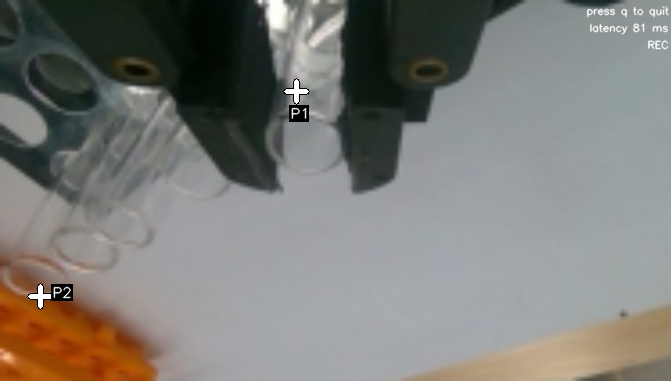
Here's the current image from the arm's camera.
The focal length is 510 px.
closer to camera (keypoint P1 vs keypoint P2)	keypoint P1
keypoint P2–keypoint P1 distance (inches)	11.3
